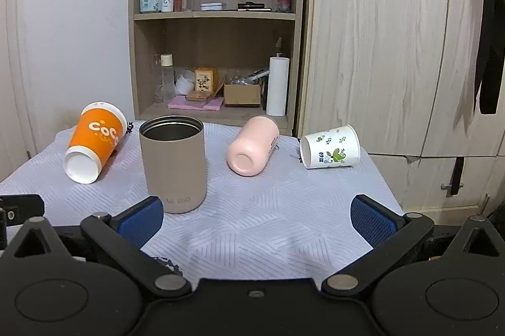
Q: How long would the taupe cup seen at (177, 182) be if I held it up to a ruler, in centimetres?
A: 11.6 cm
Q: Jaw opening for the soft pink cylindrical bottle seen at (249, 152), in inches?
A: 2.2 in
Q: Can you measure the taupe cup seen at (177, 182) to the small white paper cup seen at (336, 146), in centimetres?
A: 23.8 cm
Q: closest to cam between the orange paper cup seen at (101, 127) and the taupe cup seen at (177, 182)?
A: The taupe cup
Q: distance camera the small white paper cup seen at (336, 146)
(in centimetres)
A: 42.3 cm
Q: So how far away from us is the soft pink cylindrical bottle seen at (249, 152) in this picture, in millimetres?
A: 395 mm
